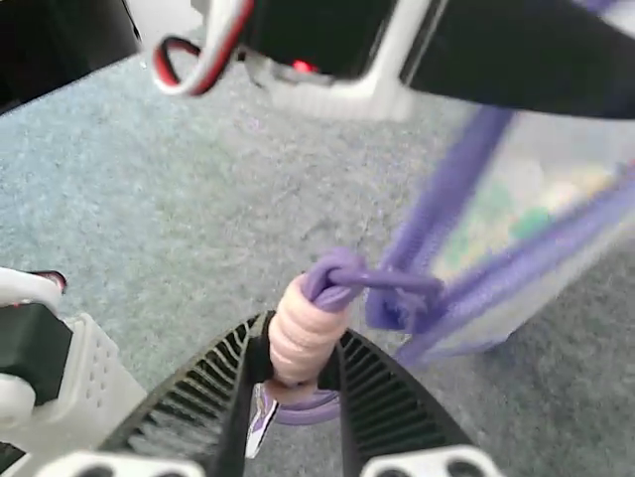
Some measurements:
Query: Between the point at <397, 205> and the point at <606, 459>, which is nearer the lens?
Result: point at <606, 459>
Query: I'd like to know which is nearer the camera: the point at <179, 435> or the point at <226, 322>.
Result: point at <179, 435>
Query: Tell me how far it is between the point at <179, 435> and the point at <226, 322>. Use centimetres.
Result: 24.7
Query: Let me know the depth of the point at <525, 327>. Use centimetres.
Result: 29.2
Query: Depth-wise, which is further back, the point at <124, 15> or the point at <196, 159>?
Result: point at <124, 15>
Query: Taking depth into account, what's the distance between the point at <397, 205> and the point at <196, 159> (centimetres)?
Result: 21.3
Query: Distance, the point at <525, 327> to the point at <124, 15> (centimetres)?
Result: 141.4
